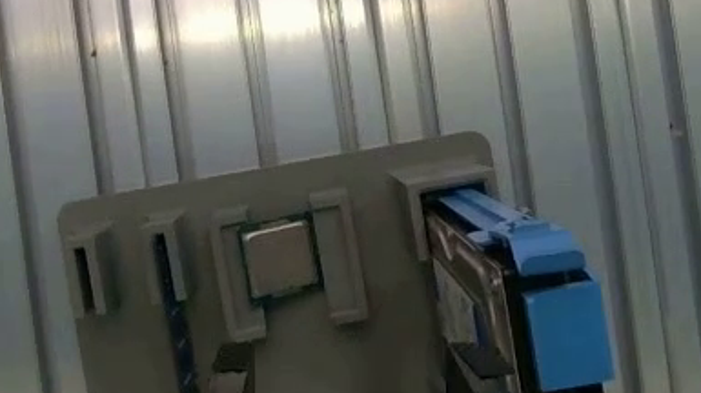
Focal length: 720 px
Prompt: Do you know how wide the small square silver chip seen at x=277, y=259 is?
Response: approx. 3.2 centimeters

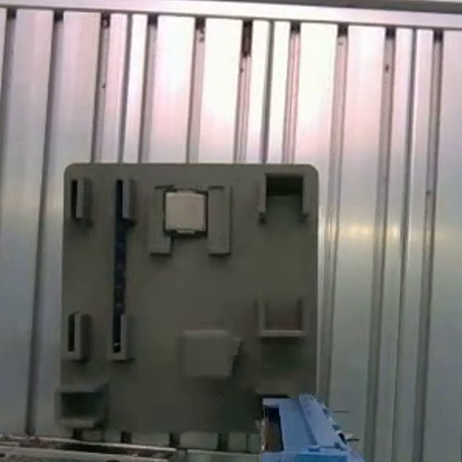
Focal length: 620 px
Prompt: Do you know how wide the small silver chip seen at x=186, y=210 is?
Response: approx. 3.3 centimeters

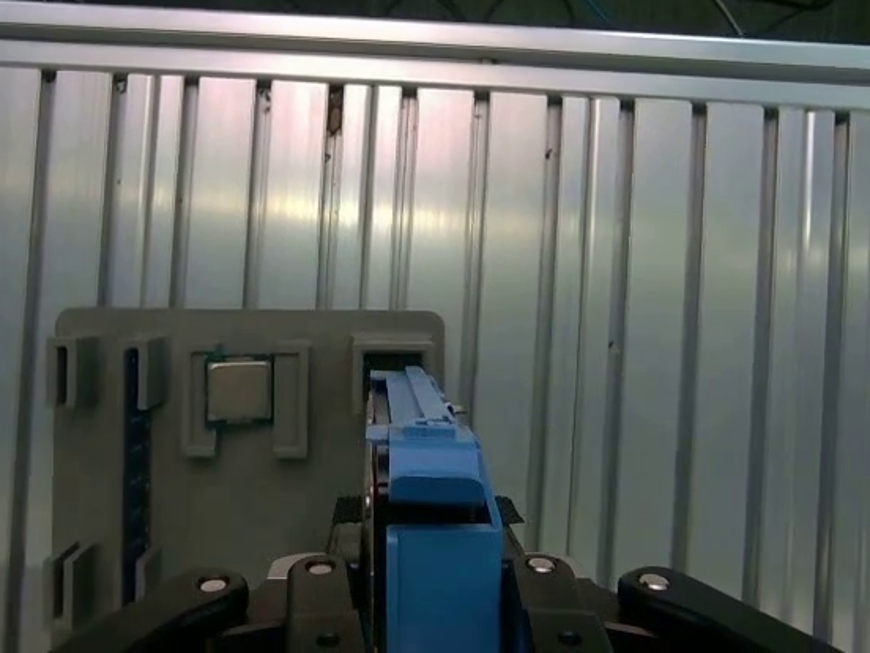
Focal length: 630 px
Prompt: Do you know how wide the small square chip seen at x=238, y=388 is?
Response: approx. 3.3 centimeters

